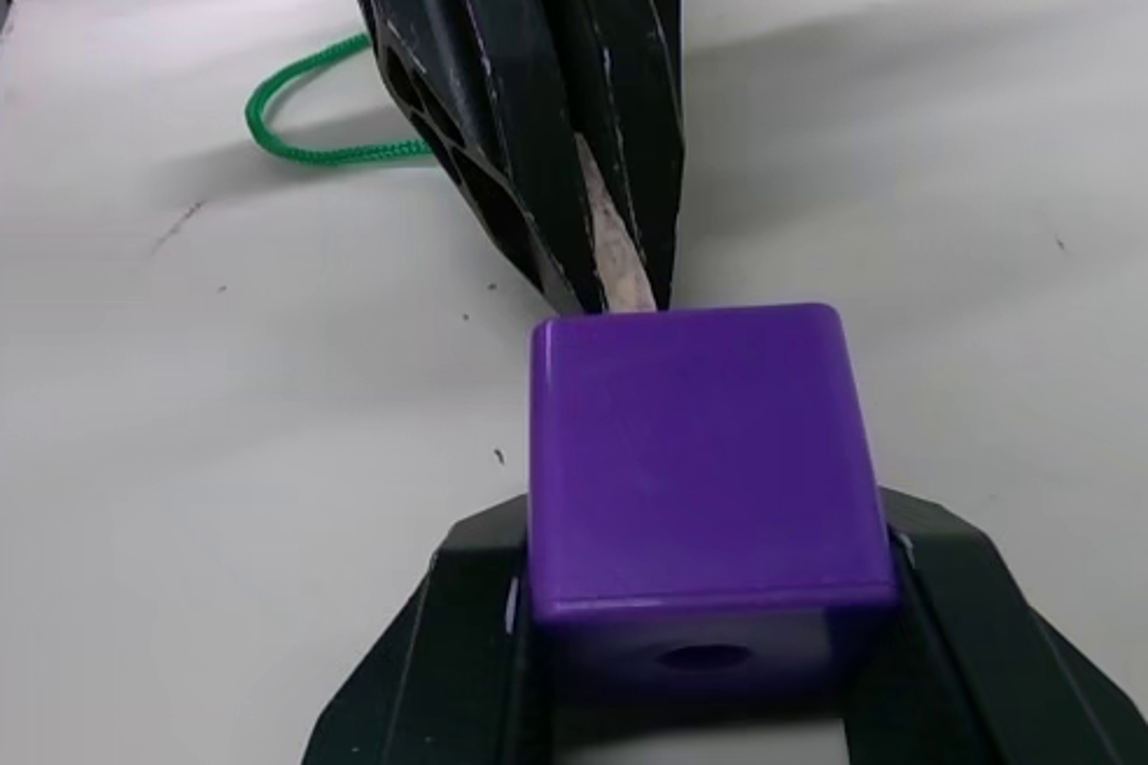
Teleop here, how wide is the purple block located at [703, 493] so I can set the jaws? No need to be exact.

About 3cm, judging by the image.

